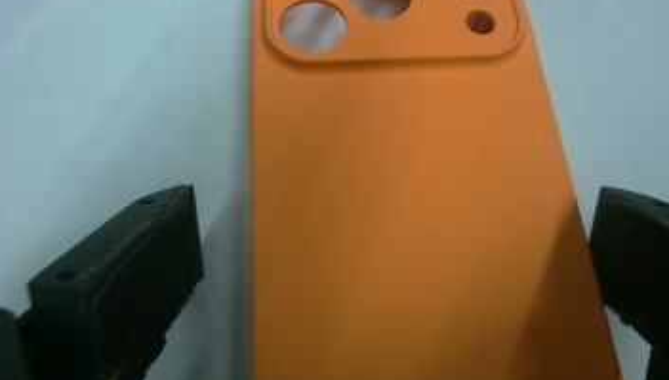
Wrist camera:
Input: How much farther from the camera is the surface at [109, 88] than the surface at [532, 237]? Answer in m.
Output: 0.031 metres
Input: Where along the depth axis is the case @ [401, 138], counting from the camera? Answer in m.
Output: 0.096 metres
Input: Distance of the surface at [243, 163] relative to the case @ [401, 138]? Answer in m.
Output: 0.042 metres
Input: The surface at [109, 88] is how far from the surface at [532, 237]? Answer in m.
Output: 0.114 metres
